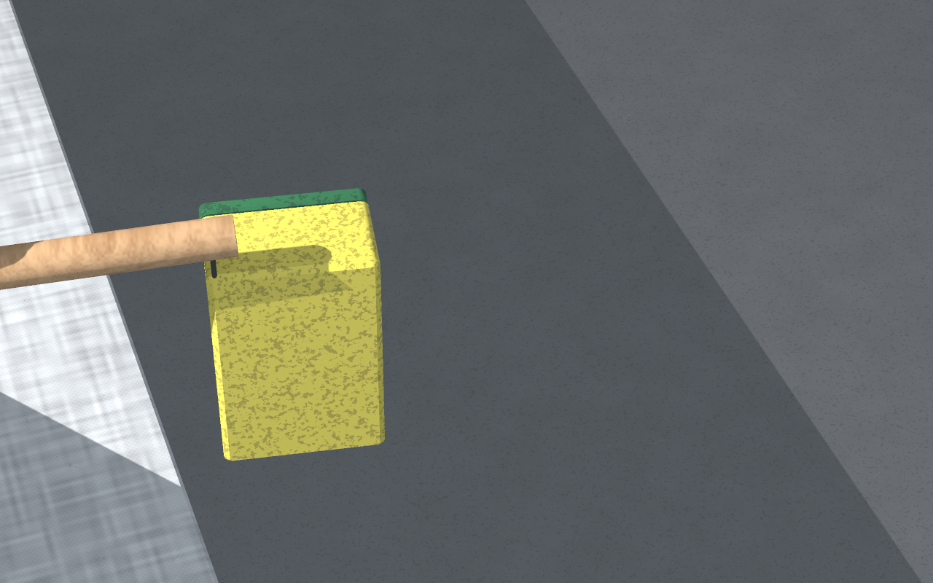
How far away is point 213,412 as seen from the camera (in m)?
2.178

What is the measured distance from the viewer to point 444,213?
2420 mm

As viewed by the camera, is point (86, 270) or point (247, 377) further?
point (247, 377)

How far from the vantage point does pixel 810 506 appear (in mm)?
2080

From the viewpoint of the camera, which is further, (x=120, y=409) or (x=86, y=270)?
(x=120, y=409)

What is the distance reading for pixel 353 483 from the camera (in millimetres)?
2102

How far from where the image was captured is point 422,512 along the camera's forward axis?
6.802 ft

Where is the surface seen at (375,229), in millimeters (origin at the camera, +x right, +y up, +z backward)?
(-106, 73, -2399)

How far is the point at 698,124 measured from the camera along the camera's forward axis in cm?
254.7

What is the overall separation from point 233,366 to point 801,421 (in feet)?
5.071

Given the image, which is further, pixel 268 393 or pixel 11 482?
pixel 11 482

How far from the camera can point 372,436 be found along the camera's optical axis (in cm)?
72.1

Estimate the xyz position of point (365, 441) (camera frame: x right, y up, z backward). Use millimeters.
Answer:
(-35, -53, -723)

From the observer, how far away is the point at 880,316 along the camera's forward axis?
2.289 metres

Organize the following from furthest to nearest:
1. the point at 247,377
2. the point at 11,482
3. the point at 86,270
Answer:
the point at 11,482 > the point at 247,377 > the point at 86,270

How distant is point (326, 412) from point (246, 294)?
6.3 centimetres

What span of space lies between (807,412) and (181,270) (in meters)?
0.721

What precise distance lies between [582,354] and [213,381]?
0.401m

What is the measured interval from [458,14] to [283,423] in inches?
80.97

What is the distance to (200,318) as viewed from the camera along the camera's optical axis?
7.497 ft

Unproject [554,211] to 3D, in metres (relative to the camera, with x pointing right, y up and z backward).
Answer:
(0.103, 0.094, -2.423)

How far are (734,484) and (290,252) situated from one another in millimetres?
1483

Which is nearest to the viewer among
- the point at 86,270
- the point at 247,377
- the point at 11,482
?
the point at 86,270
